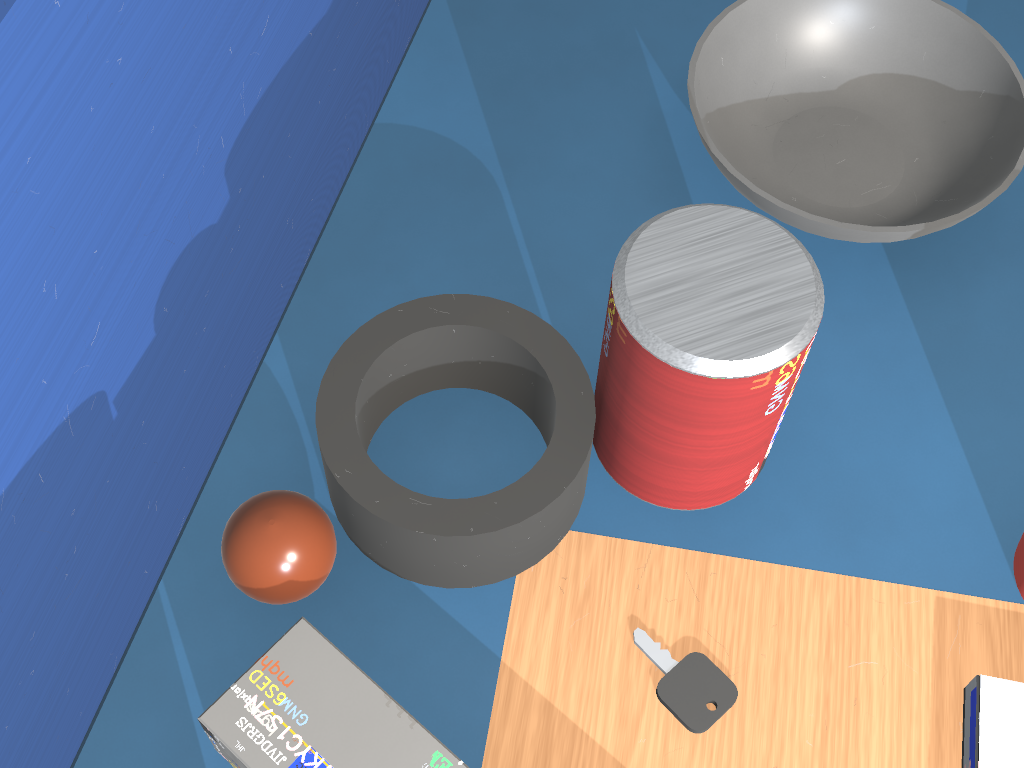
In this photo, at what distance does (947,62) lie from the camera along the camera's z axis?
0.634 m

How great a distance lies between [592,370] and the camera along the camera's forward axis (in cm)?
57.1

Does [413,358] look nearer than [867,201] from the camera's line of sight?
Yes

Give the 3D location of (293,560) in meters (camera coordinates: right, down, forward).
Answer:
(-0.079, 0.064, 0.483)

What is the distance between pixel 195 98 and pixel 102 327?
113 millimetres

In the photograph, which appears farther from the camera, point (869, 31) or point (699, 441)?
point (869, 31)

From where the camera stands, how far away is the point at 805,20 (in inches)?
25.37

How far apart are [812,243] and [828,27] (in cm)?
11.6

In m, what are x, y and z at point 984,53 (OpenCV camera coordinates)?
(0.219, -0.153, 0.619)

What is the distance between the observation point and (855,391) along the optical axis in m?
0.569

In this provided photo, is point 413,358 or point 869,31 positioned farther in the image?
point 869,31

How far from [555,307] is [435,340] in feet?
0.252

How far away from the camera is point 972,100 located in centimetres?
62.5

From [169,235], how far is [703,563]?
0.283 m

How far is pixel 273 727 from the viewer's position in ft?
1.473

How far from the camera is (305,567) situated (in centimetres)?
48.6

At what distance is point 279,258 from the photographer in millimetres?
769
